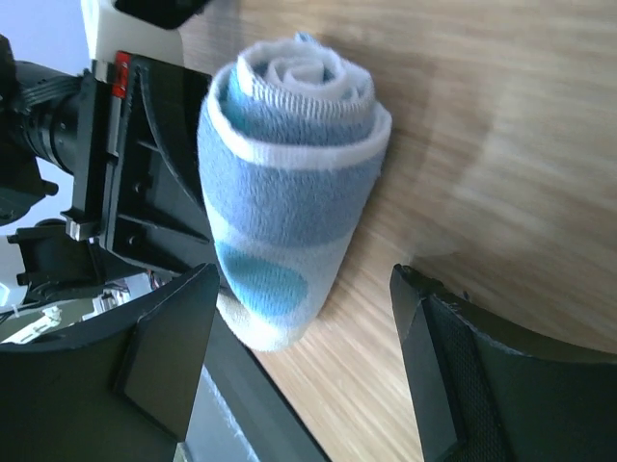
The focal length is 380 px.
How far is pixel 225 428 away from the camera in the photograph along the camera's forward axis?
1.347 feet

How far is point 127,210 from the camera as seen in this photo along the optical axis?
183 mm

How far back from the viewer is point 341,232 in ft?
0.473

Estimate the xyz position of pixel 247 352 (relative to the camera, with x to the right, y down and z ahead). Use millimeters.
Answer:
(-52, 101, 310)

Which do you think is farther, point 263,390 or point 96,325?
point 263,390

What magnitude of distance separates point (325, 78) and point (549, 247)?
83 mm

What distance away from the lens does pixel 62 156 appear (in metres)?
0.203

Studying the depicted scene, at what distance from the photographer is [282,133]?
0.364ft

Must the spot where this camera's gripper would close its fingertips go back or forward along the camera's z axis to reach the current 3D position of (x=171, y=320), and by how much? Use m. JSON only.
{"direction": "back", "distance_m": 0.047}

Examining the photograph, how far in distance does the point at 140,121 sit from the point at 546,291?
171 mm

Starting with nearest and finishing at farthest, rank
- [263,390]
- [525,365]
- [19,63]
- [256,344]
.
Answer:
[525,365], [256,344], [19,63], [263,390]

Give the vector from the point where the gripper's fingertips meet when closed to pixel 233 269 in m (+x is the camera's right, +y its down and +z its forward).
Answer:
(-0.028, -0.003, 0.002)

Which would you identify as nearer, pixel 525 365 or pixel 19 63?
pixel 525 365

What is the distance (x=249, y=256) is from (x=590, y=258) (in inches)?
4.19

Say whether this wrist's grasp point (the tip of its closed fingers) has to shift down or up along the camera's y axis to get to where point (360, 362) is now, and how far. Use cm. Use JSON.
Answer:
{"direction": "down", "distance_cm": 4.8}

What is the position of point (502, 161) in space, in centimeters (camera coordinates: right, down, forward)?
(5.5, -2.0, 10.8)

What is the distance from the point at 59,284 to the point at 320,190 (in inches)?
15.65

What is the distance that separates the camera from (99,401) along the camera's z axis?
0.069m

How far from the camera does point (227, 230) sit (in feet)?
0.449

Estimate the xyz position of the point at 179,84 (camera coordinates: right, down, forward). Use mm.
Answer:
(-64, -72, 185)

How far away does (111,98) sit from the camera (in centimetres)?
16.9

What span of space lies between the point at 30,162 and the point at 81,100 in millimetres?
110

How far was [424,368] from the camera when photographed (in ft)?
0.369

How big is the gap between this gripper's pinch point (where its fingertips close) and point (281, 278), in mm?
9

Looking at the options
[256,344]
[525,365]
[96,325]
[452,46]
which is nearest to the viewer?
[525,365]

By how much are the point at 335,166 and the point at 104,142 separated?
120 mm

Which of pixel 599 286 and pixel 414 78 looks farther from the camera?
pixel 414 78
